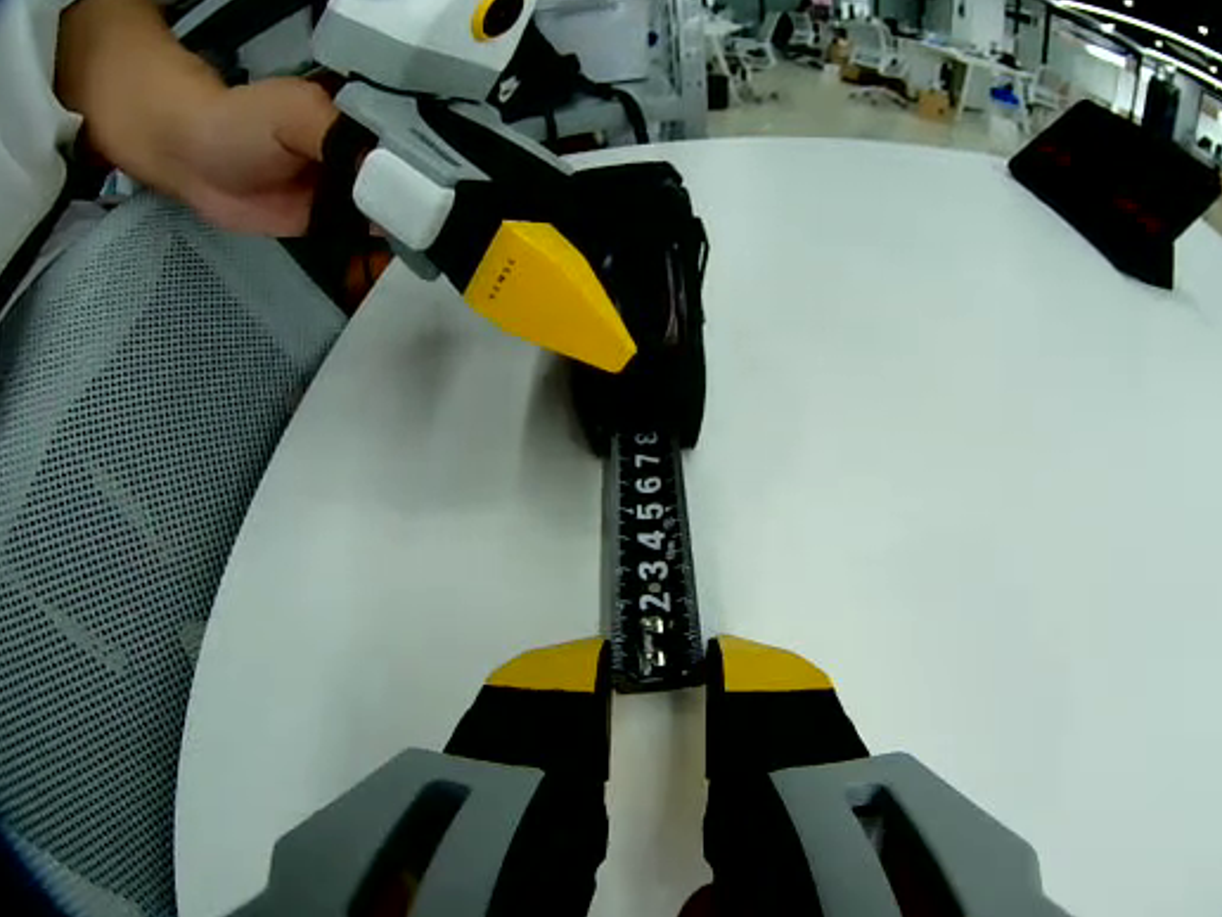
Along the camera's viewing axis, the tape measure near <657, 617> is 113 mm out.
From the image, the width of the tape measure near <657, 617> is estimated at 21 mm.
